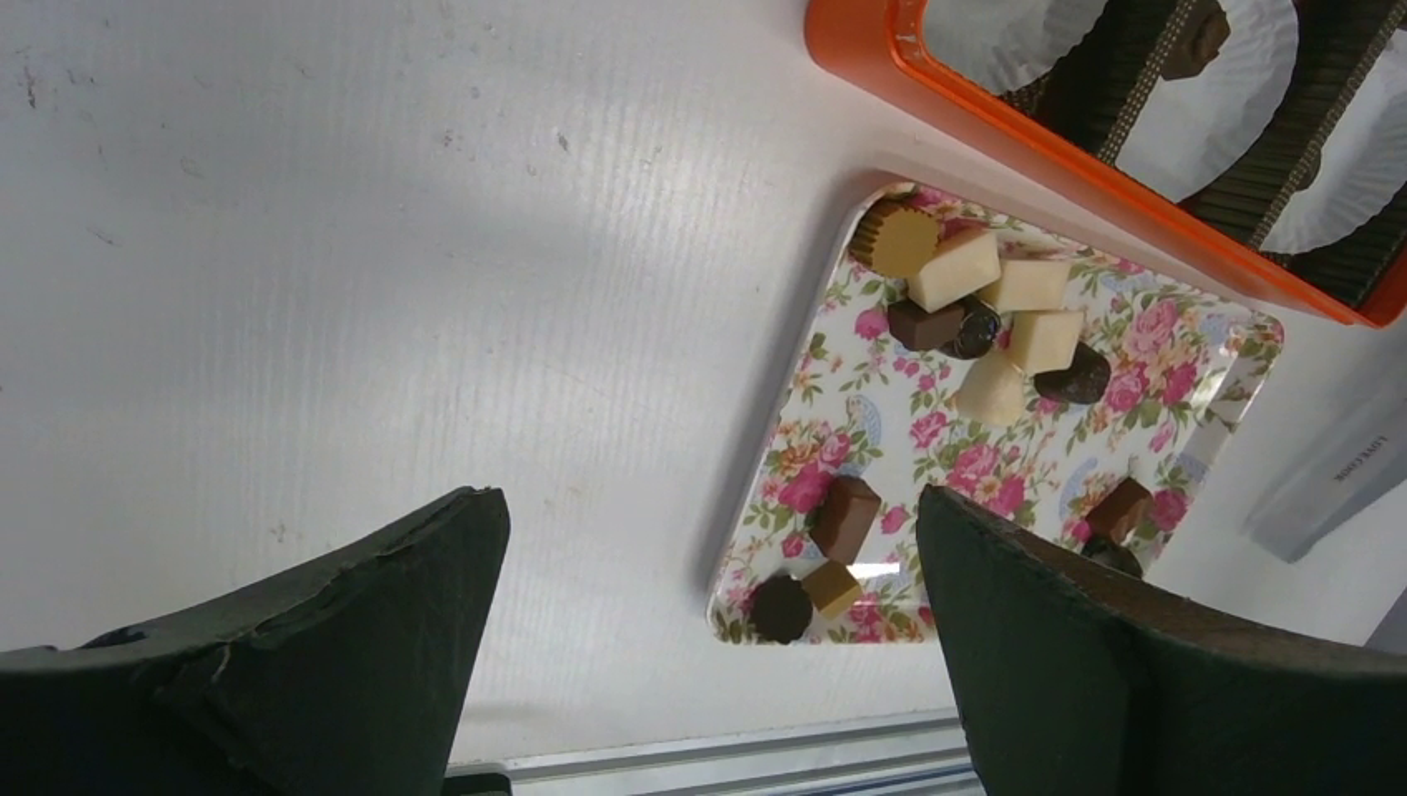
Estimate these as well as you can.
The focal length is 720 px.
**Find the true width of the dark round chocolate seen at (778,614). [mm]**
28 mm.

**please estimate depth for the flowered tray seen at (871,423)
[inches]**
12.6 in.

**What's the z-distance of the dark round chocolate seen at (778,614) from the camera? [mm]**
331 mm.

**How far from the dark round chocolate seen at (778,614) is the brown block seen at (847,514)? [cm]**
5.8 cm.

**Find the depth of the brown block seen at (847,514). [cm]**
31.6 cm.

